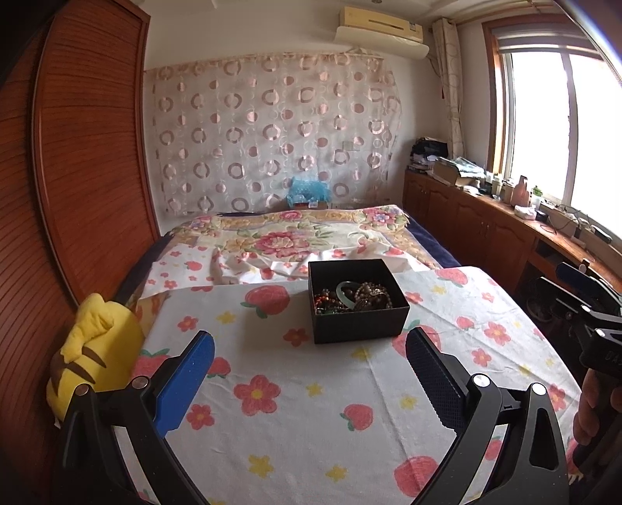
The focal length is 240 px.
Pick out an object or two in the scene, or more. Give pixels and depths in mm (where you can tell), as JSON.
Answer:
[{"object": "jewelry", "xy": [352, 297], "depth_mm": 370}, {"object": "yellow plush toy", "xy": [97, 350]}, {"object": "window", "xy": [560, 128]}, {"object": "black box", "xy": [358, 324], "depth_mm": 300}, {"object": "wooden counter", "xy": [505, 229], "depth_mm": 1077}]

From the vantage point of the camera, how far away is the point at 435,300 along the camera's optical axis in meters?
0.387

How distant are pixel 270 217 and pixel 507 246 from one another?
4.909 ft

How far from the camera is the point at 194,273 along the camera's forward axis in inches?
34.82

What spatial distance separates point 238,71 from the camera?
1469mm

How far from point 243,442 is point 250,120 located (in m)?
2.124

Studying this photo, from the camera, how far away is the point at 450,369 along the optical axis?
7.0 centimetres

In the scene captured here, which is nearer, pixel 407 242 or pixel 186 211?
pixel 407 242

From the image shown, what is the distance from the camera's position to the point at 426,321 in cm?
34.4

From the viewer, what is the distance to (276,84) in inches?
62.73

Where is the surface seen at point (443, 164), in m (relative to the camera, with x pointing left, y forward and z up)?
(-1.066, 1.589, 0.797)

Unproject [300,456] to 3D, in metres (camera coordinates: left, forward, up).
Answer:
(0.010, 0.182, -0.193)

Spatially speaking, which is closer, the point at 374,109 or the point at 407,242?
the point at 407,242

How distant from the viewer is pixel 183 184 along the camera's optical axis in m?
1.888

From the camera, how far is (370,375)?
0.882 feet

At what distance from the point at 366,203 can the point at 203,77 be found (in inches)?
76.83

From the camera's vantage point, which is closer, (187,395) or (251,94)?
(187,395)

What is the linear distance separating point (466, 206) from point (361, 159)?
104.5 centimetres
